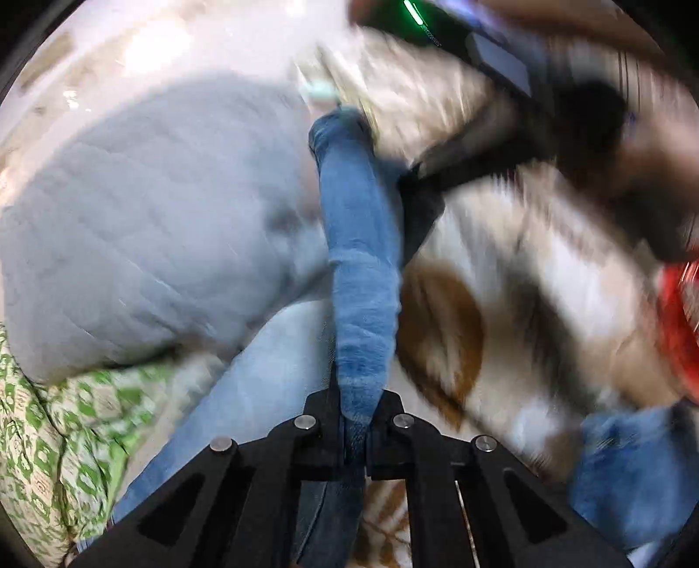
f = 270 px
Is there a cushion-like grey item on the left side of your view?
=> Yes, there is.
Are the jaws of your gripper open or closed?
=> Closed, pinching fabric.
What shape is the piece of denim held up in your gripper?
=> It is a long, narrow, upright strip, like a rolled or bunched tube.
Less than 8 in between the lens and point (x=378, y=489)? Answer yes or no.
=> Yes
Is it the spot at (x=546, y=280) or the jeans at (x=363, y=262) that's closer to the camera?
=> Should be the jeans.
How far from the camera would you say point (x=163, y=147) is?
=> I'd say 8.2 in.
